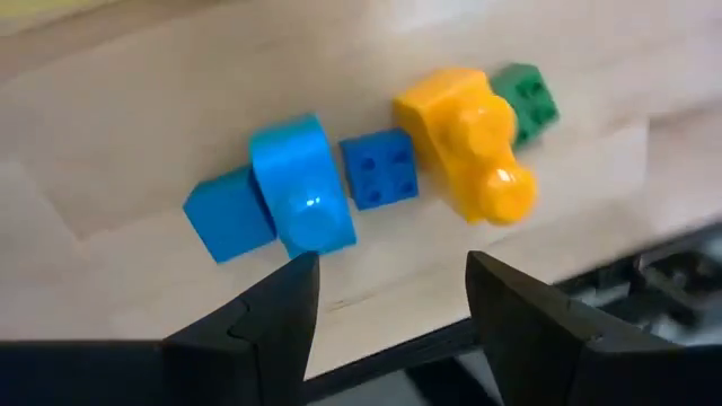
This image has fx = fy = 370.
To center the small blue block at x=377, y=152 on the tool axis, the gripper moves 0.4 centimetres left and 2.1 centimetres up.
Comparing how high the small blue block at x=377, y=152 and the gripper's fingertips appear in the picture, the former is higher.
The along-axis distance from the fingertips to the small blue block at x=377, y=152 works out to 7.1 centimetres.
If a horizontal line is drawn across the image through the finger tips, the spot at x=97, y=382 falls below it.
